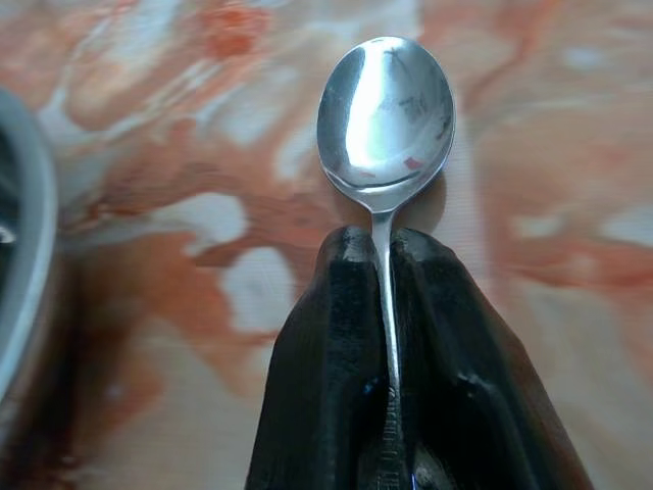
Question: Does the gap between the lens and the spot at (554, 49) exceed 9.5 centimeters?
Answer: Yes

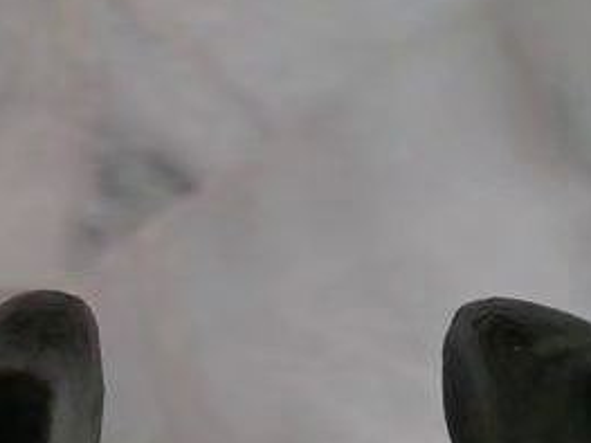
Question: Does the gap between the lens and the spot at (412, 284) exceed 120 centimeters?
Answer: No

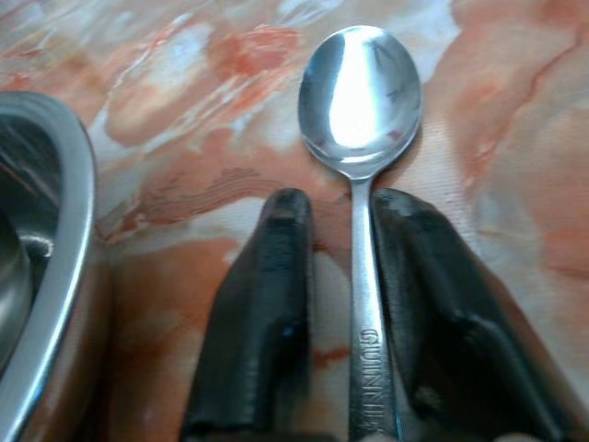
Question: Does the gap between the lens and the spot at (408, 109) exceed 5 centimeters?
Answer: Yes

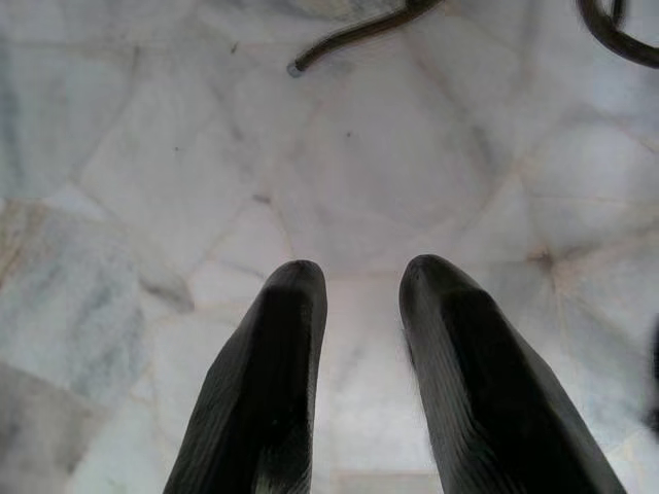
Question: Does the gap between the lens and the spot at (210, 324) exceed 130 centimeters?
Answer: No

